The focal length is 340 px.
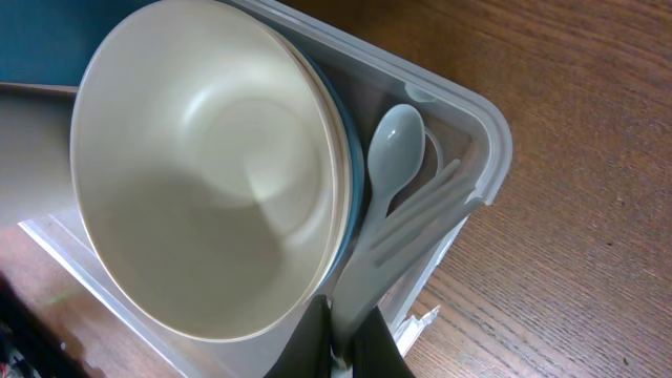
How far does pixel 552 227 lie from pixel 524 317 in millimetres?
58

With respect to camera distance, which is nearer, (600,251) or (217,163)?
(600,251)

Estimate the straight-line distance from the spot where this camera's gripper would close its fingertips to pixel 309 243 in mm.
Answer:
123

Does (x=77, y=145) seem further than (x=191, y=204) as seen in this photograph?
No

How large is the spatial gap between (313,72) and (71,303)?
1.402 feet

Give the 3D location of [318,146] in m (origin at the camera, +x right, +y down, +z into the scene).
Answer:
(-0.009, -0.026, 0.215)

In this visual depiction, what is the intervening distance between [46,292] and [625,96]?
0.579 m

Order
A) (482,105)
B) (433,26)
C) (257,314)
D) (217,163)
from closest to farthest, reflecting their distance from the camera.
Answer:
(482,105), (257,314), (433,26), (217,163)

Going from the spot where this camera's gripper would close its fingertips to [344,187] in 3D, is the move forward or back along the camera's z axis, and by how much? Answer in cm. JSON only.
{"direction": "forward", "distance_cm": 5.1}

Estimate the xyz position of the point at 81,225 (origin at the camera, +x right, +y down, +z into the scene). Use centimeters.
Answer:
(-17.0, 2.5, 22.8)

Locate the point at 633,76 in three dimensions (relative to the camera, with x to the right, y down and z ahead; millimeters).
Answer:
(153, -57, 171)

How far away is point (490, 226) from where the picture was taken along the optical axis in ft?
0.678

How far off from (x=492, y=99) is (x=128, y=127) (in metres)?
0.221

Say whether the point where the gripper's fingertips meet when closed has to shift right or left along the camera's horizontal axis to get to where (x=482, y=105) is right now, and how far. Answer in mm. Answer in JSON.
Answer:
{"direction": "right", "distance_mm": 50}

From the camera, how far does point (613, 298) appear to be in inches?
7.36

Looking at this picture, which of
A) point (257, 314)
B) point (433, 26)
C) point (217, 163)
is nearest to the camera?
point (257, 314)

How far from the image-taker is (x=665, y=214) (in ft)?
0.570

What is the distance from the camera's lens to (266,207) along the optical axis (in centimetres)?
23.6

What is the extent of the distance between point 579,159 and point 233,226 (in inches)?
8.48

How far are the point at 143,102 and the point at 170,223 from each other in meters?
0.080

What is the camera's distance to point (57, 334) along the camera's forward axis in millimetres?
414

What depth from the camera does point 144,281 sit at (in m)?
0.203

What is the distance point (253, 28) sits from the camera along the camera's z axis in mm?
149

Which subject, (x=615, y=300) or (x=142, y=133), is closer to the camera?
(x=615, y=300)

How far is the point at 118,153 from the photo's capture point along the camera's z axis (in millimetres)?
212

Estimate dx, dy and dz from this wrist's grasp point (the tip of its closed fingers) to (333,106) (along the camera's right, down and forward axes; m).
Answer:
(0.000, -0.070, 0.051)

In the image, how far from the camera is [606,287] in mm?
188
